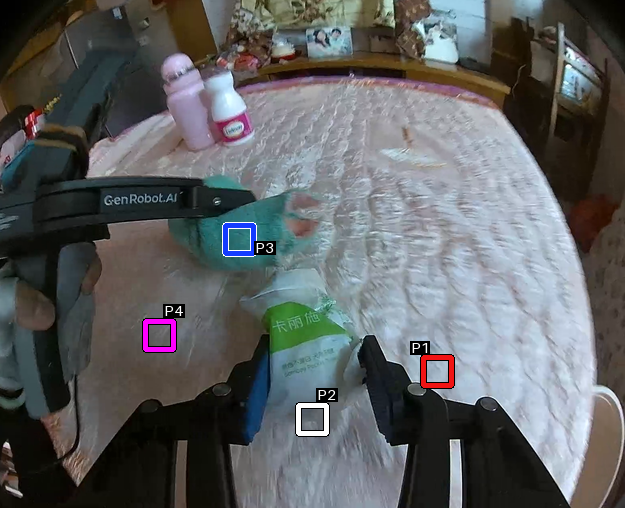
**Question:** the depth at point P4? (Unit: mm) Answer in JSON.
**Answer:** {"estimate_mm": 155}

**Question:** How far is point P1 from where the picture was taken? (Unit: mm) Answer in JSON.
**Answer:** {"estimate_mm": 115}

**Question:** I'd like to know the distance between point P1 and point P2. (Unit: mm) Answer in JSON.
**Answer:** {"estimate_mm": 74}

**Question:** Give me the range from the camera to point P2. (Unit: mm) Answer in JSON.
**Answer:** {"estimate_mm": 109}

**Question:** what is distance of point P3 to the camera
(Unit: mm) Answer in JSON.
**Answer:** {"estimate_mm": 136}

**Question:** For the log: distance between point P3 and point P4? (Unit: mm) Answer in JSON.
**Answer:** {"estimate_mm": 103}

